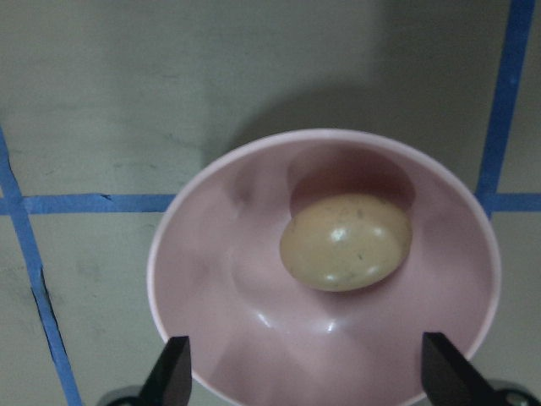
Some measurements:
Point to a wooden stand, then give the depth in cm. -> Not in frame.
distance from pixel x=473, y=129 to pixel x=30, y=153, in cm? Leave out the unit. -> 21.3
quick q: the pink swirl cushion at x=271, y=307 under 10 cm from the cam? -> No pink swirl cushion in this image.
What's the range from the camera to the bowl at x=210, y=279, in cm? Leave out the unit. -> 19.4
